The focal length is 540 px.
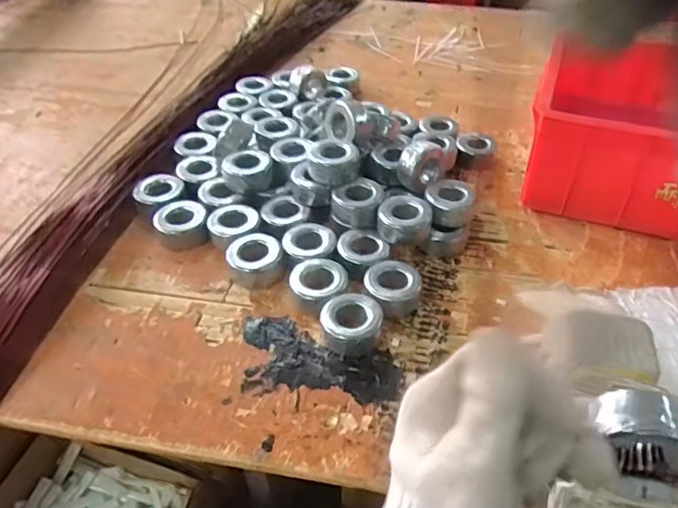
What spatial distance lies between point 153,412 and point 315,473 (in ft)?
0.539

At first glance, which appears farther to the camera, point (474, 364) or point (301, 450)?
point (301, 450)

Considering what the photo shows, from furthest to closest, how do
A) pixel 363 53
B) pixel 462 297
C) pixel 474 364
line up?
1. pixel 363 53
2. pixel 462 297
3. pixel 474 364

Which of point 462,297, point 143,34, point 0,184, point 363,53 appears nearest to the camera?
point 462,297

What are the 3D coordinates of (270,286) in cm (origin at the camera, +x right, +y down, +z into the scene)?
(-7.8, 3.8, 62.0)

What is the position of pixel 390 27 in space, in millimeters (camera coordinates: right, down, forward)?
(119, -524, 1235)

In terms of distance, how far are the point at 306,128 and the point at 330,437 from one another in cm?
47.4

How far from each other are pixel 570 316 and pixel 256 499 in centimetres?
66.2

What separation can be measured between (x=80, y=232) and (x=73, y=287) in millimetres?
68

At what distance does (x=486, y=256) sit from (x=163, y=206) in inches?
16.27

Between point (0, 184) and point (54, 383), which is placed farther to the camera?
point (0, 184)

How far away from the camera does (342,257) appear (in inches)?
24.45

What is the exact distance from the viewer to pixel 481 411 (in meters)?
0.230

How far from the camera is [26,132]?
0.921 meters

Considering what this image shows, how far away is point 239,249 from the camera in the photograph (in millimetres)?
628

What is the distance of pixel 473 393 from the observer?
233mm

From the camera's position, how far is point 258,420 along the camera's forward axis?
503 mm

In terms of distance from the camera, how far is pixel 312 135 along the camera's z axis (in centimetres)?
80.2

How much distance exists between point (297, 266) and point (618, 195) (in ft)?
1.372

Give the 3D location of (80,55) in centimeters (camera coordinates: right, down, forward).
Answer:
(-54.7, -42.2, 118.2)

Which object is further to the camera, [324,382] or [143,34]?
[143,34]

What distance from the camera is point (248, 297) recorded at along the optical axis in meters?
0.610

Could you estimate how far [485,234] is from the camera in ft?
2.248
